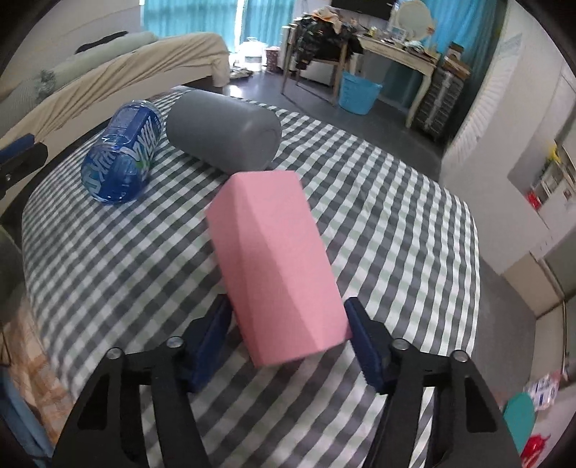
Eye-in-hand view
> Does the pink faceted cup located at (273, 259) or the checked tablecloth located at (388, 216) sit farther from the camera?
checked tablecloth
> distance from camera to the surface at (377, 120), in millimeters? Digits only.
1591
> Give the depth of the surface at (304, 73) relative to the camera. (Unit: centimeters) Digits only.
196.2
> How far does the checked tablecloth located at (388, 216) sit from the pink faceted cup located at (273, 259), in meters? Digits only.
0.147
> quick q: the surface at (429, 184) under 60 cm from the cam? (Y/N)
Y
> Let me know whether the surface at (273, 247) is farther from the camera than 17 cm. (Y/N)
N
